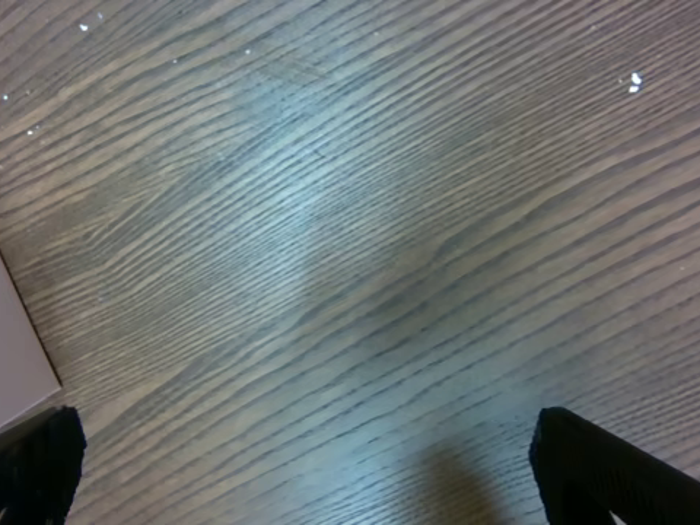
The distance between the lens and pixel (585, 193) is 24.4 cm.
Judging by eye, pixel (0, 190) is 24.7 cm from the camera.
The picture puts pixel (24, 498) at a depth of 7.5 cm.
